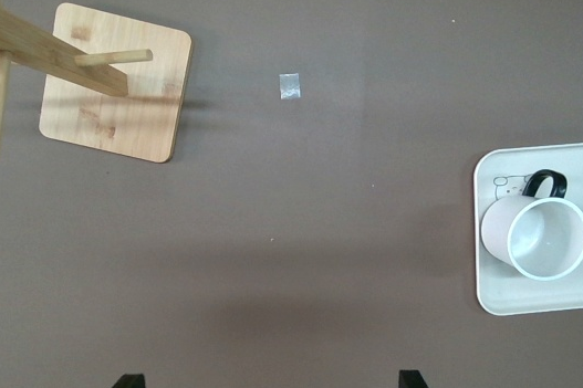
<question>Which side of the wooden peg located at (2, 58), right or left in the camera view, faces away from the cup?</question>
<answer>left</answer>
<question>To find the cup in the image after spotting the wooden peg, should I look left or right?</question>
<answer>right</answer>
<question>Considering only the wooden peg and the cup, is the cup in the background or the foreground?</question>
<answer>the background</answer>
